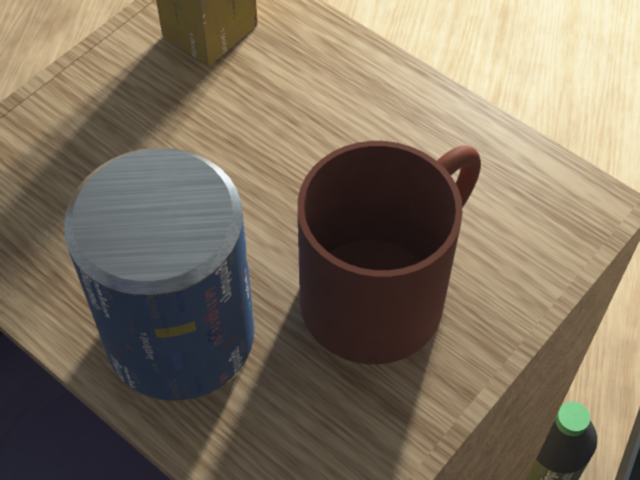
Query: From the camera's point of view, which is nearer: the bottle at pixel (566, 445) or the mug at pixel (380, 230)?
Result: The mug
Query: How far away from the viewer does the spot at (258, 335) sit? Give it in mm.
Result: Around 529 millimeters
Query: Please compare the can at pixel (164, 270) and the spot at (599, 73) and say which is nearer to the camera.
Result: The can at pixel (164, 270)
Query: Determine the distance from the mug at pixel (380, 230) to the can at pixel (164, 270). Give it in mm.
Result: Around 158 millimeters
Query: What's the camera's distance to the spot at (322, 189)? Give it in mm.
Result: Around 497 millimeters
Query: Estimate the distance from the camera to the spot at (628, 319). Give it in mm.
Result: Around 1231 millimeters
